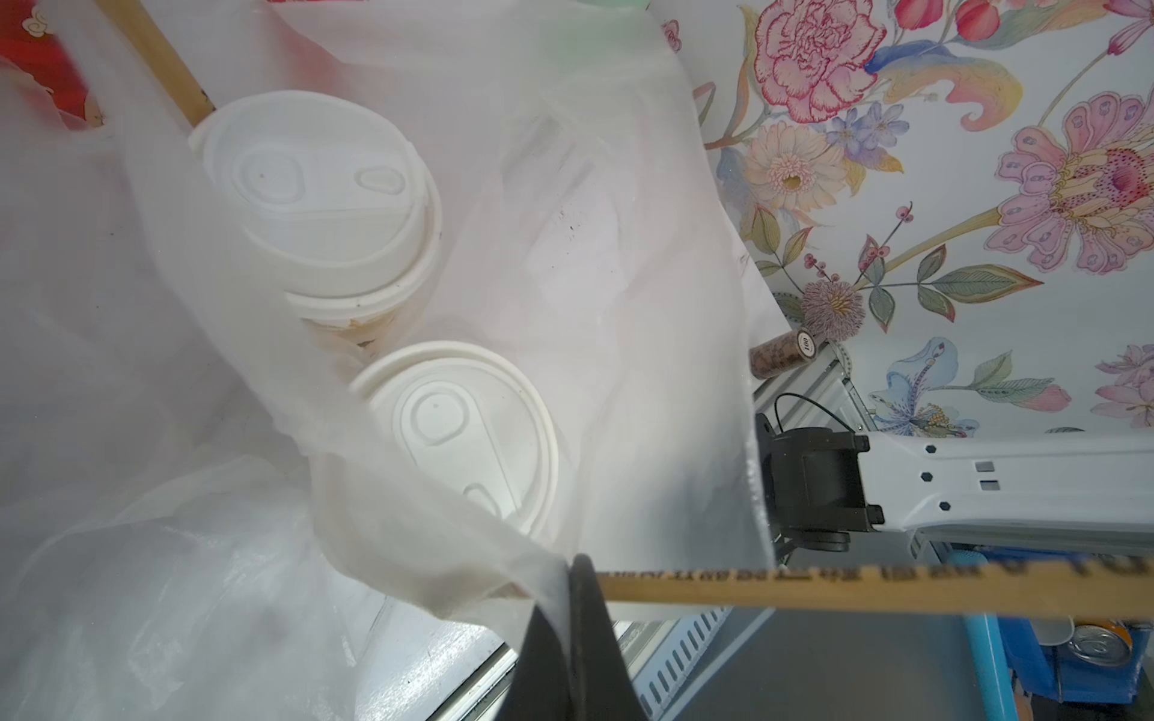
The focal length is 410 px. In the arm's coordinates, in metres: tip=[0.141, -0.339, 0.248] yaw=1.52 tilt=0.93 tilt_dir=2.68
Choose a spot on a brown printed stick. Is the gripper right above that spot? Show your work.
Brown printed stick: pixel (874, 580)
Spot straight below the gripper: (415, 535)
Gap right in the picture ≈ 0.029 m
Gap up in the picture ≈ 0.003 m
Picture right, in the arm's axes = (cos(yaw), sin(yaw)) = (cos(1.52), sin(1.52)) = (0.051, 0.999)
Picture up, in the arm's axes = (-sin(yaw), cos(yaw)) = (-0.999, 0.051)
Move = gap right * picture right + gap up * picture up = 0.029 * (0.051, 0.999) + 0.003 * (-0.999, 0.051) = (-0.002, 0.029) m
New position = tip + move = (0.141, -0.339) + (-0.002, 0.029) = (0.139, -0.310) m
Distance to move = sqrt((-0.002)^2 + 0.029^2) = 0.029 m
Lined up (within 0.02 m)? 0.029 >= 0.02, so no
